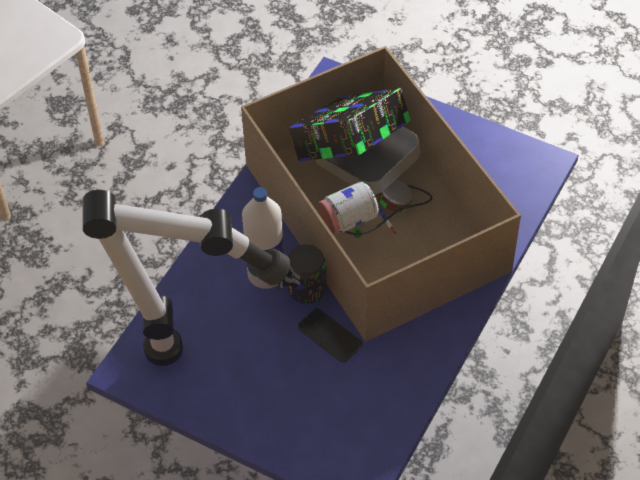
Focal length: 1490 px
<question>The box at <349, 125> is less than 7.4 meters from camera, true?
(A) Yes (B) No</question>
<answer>A</answer>
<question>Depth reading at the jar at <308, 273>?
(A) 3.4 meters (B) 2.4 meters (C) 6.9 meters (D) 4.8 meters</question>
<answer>A</answer>
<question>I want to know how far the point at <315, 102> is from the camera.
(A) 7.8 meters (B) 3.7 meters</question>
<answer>B</answer>
